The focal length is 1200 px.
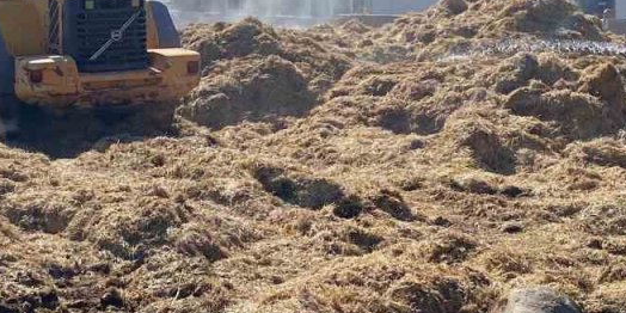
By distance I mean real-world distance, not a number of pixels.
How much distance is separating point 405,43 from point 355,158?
6.22 metres

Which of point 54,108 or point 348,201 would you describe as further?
point 54,108

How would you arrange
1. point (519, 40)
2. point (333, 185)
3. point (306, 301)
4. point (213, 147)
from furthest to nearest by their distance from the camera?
1. point (519, 40)
2. point (213, 147)
3. point (333, 185)
4. point (306, 301)

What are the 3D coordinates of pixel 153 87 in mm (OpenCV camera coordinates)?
(-1747, -754, 13115)

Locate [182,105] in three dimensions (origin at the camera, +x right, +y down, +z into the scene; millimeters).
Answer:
(-1640, -637, 15054)

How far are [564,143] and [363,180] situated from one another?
282cm

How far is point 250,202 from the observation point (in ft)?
31.7

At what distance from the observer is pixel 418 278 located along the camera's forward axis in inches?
283

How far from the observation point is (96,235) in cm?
840

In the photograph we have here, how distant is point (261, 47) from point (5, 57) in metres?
4.81

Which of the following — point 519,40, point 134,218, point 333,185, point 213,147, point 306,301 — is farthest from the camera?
point 519,40

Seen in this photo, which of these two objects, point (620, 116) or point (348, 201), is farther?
point (620, 116)

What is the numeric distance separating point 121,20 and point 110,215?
470 cm

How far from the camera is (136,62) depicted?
13.2 metres

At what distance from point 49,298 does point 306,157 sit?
6.09 metres

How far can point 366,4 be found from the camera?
136 ft

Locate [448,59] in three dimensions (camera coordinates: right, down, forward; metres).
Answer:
(1.77, -1.29, 16.27)

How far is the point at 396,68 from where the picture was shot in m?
16.2

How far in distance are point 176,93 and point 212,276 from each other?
19.0ft

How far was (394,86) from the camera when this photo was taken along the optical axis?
50.2 feet

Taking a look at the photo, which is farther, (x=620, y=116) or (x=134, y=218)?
(x=620, y=116)

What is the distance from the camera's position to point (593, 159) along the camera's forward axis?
1211 centimetres

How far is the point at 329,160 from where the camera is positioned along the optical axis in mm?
12516
